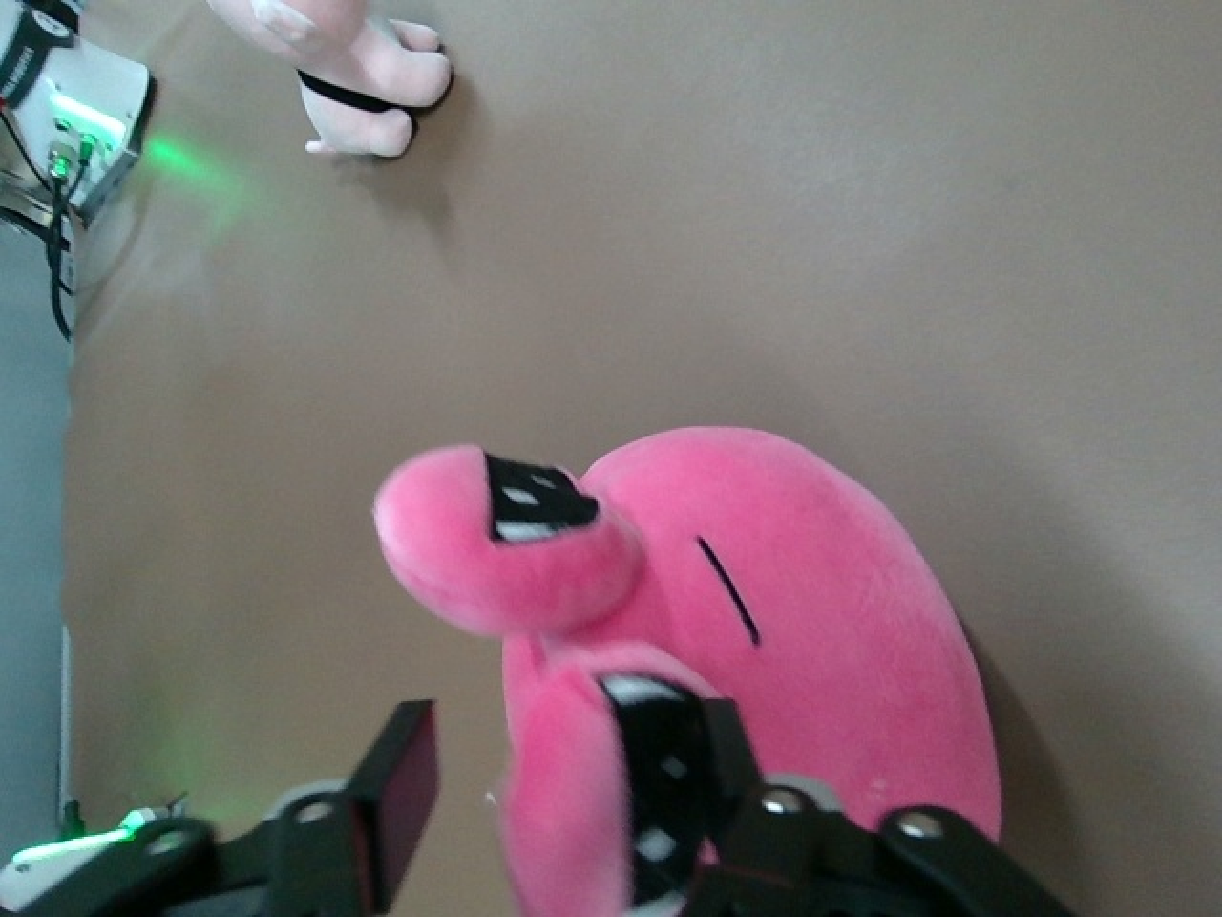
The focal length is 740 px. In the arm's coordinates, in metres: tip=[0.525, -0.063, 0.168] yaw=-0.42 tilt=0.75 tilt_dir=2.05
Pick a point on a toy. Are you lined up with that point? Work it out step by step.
Toy: at (711, 564)
Going straight down, the gripper lands at: (567, 730)
Offset right in the image ≈ 0.014 m
Offset up in the image ≈ 0.042 m
Image right, in the arm's axes = (cos(yaw), sin(yaw)) = (cos(-0.42), sin(-0.42)) = (0.913, -0.408)
Image up, in the arm's axes = (-sin(yaw), cos(yaw)) = (0.408, 0.913)
Move = offset right × image right + offset up × image up = 0.014 × (0.913, -0.408) + 0.042 × (0.408, 0.913) = (0.030, 0.033) m
New position = tip + move = (0.525, -0.063) + (0.030, 0.033) = (0.555, -0.030) m
Distance to move = √(0.030² + 0.033²) = 0.045 m
Lined up (within 0.02 m)? 0.045 ≥ 0.02, so no
